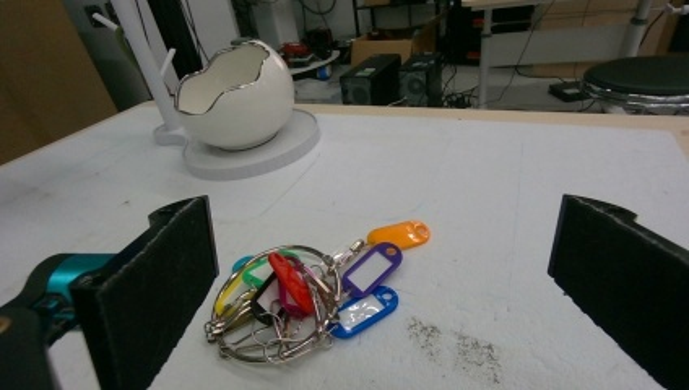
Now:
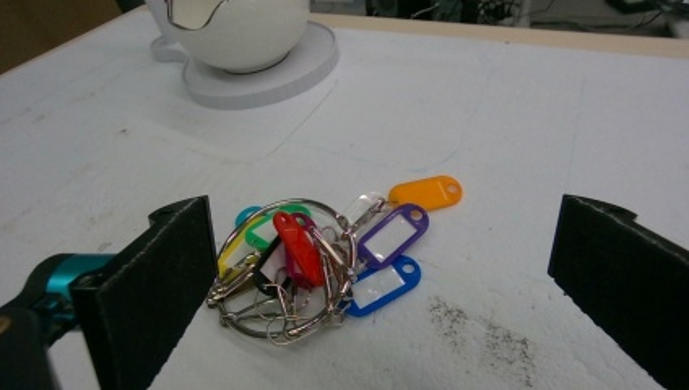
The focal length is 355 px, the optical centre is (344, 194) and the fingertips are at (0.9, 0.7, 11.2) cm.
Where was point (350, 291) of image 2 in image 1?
[337, 315]
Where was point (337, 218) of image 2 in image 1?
[323, 258]
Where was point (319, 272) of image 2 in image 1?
[309, 302]
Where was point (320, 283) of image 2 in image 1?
[311, 311]
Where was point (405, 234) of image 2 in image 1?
[383, 267]
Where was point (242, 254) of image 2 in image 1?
[240, 292]
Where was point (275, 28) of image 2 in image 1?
[266, 112]
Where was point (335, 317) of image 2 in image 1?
[324, 339]
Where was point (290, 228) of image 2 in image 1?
[283, 266]
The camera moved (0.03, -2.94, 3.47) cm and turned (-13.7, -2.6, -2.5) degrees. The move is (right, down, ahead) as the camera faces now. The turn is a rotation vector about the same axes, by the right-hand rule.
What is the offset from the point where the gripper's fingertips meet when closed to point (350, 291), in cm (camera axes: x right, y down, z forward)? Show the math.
Match in image 1: (337, 315)
Lens distortion: small
With the camera's turn undone = (337, 315) rotated by (13.7, 2.6, 2.5) degrees = (350, 226)
Disparity in y = 226 − 291 = -65 px
Pixels from centre = 226 − 194 = 32 px
Depth = (focal length × move down − pixels from centre × move ahead) / disparity = (355 × (-2.94) − 32 × 3.47) / (-65) = (-1043.7 − 111.04) / (-65) = -1154.74 / (-65) = 17.8 cm
Right of the camera = (x − centre x) × depth / focal length = (350 − 344) × 17.8 / 355 = 0.3 cm
Down from the camera = (y − centre y) × depth / focal length = (291 − 194) × 17.8 / 355 = 4.9 cm
From the fingertips = (right, down, depth) − fingertips = (0.3, 4.9, 17.8) − (0.9, 0.7, 11.2) = (-0.6, 4.2, 6.6) cm
If I closed now, would that point be between the fingertips? no
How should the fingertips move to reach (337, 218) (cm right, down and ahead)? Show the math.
Match in image 1: (323, 258)
Lens distortion: small
With the camera's turn undone = (323, 258) rotated by (13.7, 2.6, 2.5) degrees = (338, 172)
Disparity in y = 172 − 218 = -46 px
Pixels from centre = 172 − 194 = -22 px
Depth = (focal length × move down − pixels from centre × move ahead) / disparity = (355 × (-2.94) − (-22) × 3.47) / (-46) = (-1043.7 − (-76.34)) / (-46) = -967.36 / (-46) = 21.0 cm
Right of the camera = (x − centre x) × depth / focal length = (337 − 344) × 21.0 / 355 = -0.4 cm
Down from the camera = (y − centre y) × depth / focal length = (218 − 194) × 21.0 / 355 = 1.4 cm
From the fingertips = (right, down, depth) − fingertips = (-0.4, 1.4, 21.0) − (0.9, 0.7, 11.2) = (-1.3, 0.7, 9.8) cm
If I closed now, would that point be between the fingertips? no
